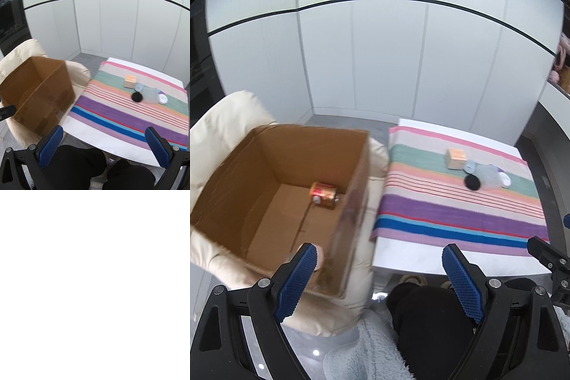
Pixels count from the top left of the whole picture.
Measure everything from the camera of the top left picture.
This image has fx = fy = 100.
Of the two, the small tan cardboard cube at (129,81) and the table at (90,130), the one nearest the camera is the table.
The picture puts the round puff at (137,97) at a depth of 16.8 inches.
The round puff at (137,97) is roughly 2.0 inches across.
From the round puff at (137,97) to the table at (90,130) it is 9.8 inches.
